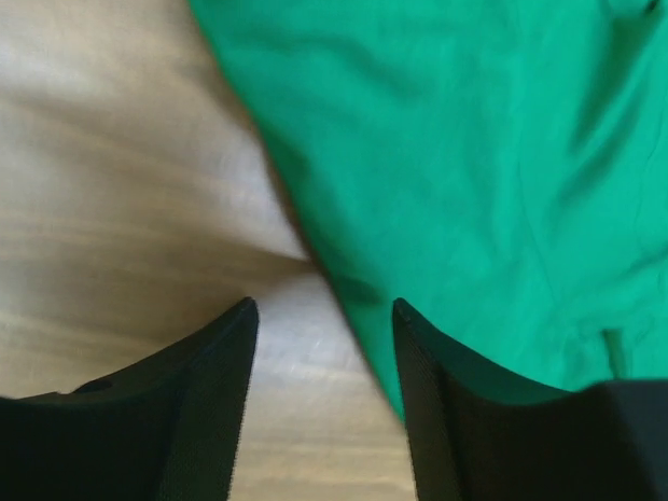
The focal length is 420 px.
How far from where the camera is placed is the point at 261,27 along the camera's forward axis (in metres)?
0.126

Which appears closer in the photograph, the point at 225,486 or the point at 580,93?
the point at 225,486

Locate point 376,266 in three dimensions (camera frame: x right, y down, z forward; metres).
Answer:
(0.016, 0.006, 0.162)

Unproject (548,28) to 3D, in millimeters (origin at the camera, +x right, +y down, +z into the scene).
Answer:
(91, -94, 176)

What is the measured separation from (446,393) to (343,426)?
120mm

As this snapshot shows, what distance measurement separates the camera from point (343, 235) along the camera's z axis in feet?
0.499

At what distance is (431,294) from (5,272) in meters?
0.147

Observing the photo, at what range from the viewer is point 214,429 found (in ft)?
0.332

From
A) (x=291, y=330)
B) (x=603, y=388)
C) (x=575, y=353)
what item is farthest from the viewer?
(x=575, y=353)

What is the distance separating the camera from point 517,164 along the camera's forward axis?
7.21 inches

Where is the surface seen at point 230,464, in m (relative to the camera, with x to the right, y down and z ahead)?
(-0.028, 0.059, 0.114)

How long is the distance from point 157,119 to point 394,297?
0.106 metres

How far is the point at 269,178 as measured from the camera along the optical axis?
144mm

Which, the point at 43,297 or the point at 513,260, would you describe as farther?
the point at 513,260

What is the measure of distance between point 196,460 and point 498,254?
0.149 meters

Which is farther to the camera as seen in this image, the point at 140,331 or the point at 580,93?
the point at 580,93

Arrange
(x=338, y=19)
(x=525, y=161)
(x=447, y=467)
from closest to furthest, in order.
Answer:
(x=447, y=467)
(x=338, y=19)
(x=525, y=161)

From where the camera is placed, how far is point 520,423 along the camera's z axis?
45mm

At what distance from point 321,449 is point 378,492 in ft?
0.157

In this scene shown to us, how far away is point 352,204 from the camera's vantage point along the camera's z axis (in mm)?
151

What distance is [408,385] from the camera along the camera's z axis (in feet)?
0.391

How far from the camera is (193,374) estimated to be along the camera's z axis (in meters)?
0.088

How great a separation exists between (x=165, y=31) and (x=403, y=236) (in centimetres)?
10.3
